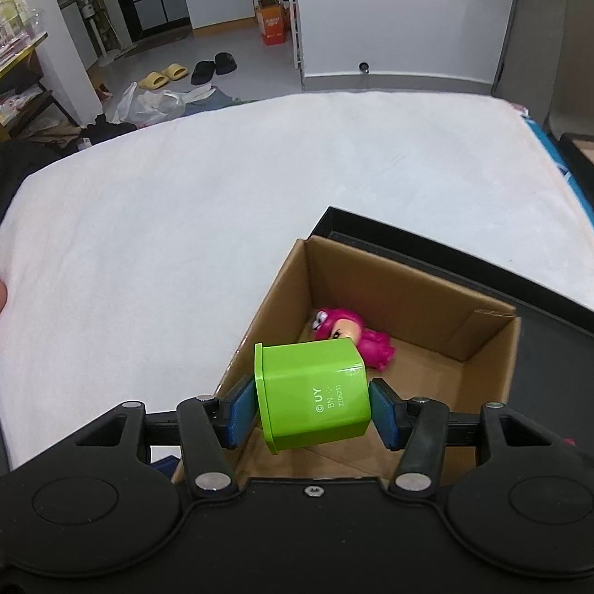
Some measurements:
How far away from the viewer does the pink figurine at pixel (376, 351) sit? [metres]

The pink figurine at pixel (376, 351) lies at roughly 0.250 metres from the camera.

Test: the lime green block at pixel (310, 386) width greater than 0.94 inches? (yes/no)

Yes

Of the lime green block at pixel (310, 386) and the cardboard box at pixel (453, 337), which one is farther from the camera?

In terms of distance to the camera, between the cardboard box at pixel (453, 337) and the lime green block at pixel (310, 386) the larger belongs to the cardboard box.

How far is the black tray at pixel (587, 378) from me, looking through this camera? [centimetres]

From where the picture was taken, the black tray at pixel (587, 378) is about 25.2 centimetres away.

